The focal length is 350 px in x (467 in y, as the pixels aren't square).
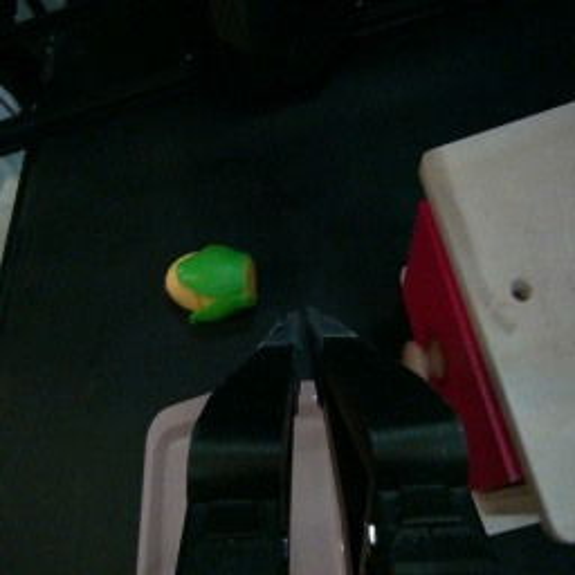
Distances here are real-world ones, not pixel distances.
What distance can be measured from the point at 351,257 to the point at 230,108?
197 mm

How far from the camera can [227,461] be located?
0.071 meters

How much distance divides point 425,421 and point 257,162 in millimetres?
309

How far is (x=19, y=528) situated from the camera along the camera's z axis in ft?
0.847

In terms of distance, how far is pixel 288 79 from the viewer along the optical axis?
360mm

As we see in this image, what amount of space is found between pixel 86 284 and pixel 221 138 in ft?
0.567

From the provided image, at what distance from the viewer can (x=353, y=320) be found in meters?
0.278

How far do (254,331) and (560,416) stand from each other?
0.662 feet

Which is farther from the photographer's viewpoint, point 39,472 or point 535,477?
point 39,472

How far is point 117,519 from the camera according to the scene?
0.823 feet

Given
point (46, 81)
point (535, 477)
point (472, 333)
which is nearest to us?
point (535, 477)

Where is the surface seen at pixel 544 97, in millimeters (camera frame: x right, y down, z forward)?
(239, -132, 327)

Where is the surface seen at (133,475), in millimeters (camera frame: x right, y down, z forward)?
(-116, 106, 261)

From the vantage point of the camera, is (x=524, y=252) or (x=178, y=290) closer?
(x=524, y=252)

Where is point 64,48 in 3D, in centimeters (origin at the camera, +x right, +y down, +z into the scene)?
(-30.9, -24.5, 47.9)

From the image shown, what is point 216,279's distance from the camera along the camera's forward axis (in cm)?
27.1

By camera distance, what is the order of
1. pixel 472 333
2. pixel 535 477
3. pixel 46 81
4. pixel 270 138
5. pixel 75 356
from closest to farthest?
pixel 535 477, pixel 472 333, pixel 75 356, pixel 270 138, pixel 46 81

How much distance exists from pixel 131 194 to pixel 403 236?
0.895 feet

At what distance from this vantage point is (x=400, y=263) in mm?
289

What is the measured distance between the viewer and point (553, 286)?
0.157 metres

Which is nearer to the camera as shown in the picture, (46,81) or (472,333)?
(472,333)

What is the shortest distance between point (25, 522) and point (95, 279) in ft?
0.507

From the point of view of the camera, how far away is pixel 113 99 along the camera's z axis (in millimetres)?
411
